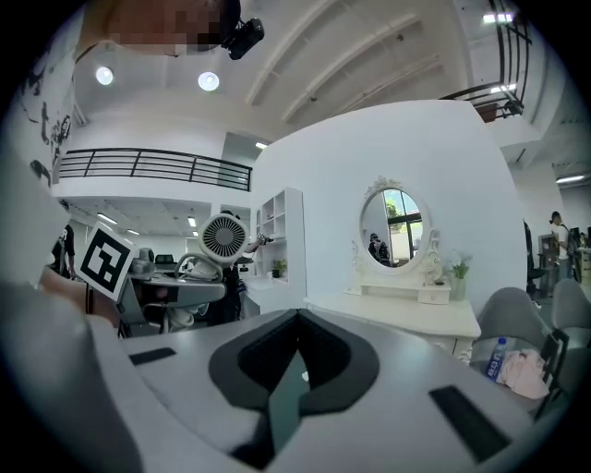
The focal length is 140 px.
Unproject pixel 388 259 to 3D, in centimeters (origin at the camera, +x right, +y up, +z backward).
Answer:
(67.5, -15.8, -92.4)

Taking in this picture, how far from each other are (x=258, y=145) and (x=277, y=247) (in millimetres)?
4120

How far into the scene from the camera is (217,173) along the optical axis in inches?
123.44

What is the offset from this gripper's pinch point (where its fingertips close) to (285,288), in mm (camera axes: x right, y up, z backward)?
(-119, -513, -1393)

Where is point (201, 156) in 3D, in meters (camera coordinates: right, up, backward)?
(-2.477, 2.113, -2.914)

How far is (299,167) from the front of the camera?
1853 mm

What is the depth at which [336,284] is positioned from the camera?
4.136ft

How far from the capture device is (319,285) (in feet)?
4.76

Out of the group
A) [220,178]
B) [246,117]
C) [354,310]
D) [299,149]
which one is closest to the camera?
[354,310]

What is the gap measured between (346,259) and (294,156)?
173.2cm

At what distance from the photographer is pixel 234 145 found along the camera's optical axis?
3.87m

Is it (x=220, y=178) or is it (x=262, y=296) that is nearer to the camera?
(x=262, y=296)

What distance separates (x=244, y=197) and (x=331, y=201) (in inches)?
106.04

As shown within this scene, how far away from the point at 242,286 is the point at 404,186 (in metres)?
2.06

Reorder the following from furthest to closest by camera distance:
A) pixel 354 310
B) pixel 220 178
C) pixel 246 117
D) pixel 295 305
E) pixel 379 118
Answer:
1. pixel 246 117
2. pixel 220 178
3. pixel 295 305
4. pixel 379 118
5. pixel 354 310

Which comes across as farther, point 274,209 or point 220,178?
point 220,178

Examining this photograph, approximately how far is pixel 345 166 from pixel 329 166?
234 millimetres

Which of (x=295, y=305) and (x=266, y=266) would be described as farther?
(x=266, y=266)

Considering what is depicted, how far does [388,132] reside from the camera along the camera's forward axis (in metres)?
0.88

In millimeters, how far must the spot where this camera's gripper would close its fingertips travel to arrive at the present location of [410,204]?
1105

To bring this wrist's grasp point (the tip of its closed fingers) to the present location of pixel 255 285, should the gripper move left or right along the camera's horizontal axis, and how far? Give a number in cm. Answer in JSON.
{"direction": "left", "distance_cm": 50.5}

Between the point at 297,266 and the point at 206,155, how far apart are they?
4.00 metres

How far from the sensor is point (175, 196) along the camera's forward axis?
8.260 feet

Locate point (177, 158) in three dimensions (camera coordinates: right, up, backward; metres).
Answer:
(-3.013, 2.007, -2.601)

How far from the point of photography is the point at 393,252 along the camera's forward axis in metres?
0.90

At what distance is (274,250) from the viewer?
220.1cm

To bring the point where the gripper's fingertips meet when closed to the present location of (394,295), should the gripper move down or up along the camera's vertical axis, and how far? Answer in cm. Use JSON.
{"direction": "down", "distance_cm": 33.6}
